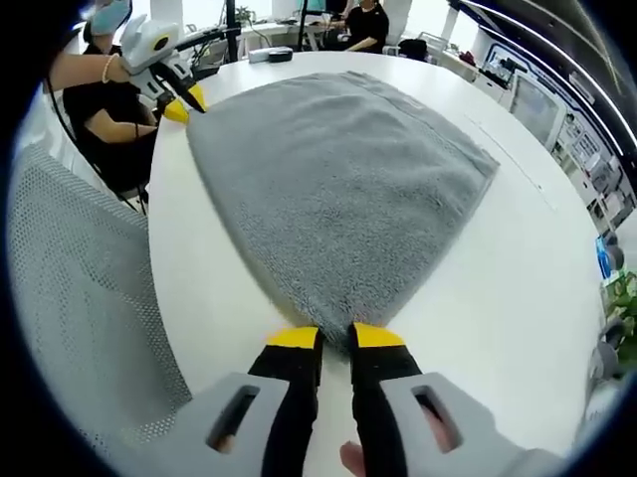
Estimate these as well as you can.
So how far away from us is the point at (340,172) in this picture?
Answer: 184 millimeters
depth from camera for the point at (274,359)
Answer: 74 millimeters
Say whether the point at (423,280) is located less than 92 millimeters from the camera that shot this.
Answer: No
need distance the point at (423,280) to the point at (500,273)
Answer: 97 millimeters
The point at (210,125) vs the point at (217,357): is the first one nearer the camera?
Answer: No
Estimate, in the real 3D scene, the distance from the point at (210,125) to the point at (217,357).
Answer: 255 millimeters
The point at (173,97) and the point at (340,172): distance?
Answer: 262 millimeters
